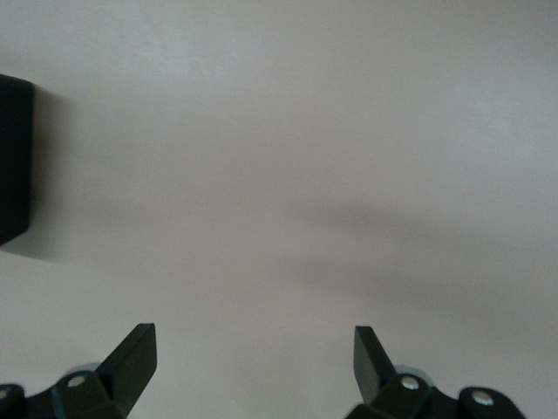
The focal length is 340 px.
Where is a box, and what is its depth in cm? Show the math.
Location: (13, 157)
Opposite edges: (17, 78), (17, 236)
Span in the image = 236 - 78 = 158 px
Physical span ≈ 21.7 cm
Depth = focal length × physical span / span in the image = 340 × 21.7 / 158 = 46.7 cm
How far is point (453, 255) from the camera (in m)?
0.50
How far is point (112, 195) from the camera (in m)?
0.49
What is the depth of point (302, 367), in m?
0.56
